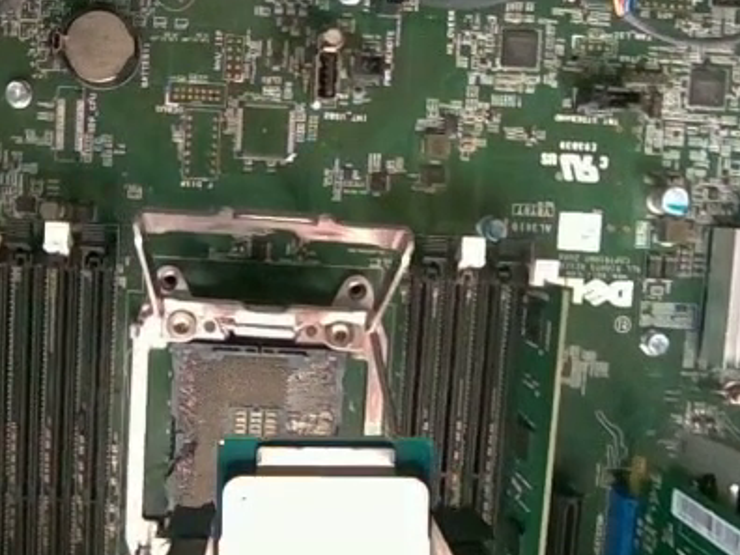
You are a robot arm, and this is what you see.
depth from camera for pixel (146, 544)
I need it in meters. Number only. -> 0.222
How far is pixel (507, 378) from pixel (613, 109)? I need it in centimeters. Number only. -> 8.6
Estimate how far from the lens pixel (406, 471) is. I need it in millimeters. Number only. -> 150
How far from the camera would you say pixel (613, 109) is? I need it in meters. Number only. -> 0.224
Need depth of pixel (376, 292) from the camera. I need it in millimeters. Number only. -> 227
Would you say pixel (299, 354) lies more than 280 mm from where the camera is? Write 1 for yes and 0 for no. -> 0
